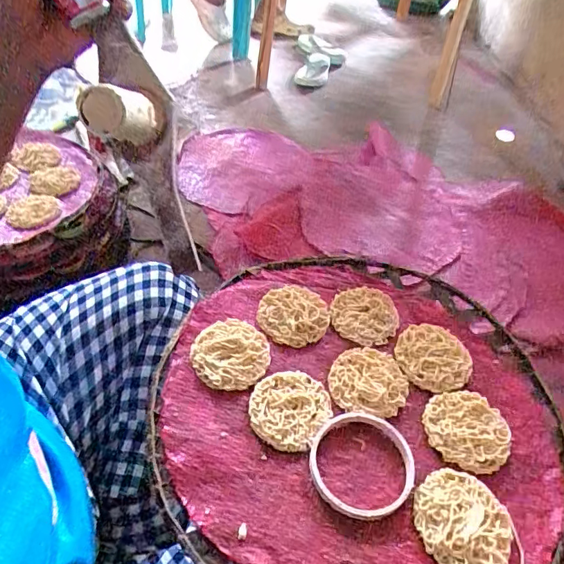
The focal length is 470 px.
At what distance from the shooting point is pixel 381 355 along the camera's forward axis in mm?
482

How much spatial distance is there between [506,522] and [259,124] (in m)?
1.124

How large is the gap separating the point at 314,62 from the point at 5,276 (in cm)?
117.7

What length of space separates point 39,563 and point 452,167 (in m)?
1.372

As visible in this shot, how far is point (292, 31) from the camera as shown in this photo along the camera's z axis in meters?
1.607

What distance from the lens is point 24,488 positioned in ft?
0.975

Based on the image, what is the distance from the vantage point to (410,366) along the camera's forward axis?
47.7cm

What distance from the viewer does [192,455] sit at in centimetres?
39.4

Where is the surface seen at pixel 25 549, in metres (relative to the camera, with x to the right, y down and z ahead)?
(-0.151, 0.158, 0.278)

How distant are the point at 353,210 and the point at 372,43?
842mm

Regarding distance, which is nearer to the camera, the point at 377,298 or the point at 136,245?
the point at 377,298

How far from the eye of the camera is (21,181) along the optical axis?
759mm

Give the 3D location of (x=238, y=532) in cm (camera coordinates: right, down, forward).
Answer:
(-3.3, 18.9, 35.5)

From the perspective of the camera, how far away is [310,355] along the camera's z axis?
1.574 ft

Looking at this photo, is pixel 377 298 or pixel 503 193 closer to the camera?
pixel 377 298

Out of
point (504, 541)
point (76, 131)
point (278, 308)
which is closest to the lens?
point (504, 541)

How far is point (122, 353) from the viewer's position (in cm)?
50.6

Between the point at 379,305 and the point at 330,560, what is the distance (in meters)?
0.262

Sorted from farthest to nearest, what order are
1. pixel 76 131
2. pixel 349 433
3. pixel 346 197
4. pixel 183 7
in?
pixel 183 7 > pixel 76 131 > pixel 346 197 > pixel 349 433

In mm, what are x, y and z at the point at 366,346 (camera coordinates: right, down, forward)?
(89, 68, 494)

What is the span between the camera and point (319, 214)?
37.24 inches

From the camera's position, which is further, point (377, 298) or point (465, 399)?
point (377, 298)

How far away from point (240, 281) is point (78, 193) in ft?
1.275
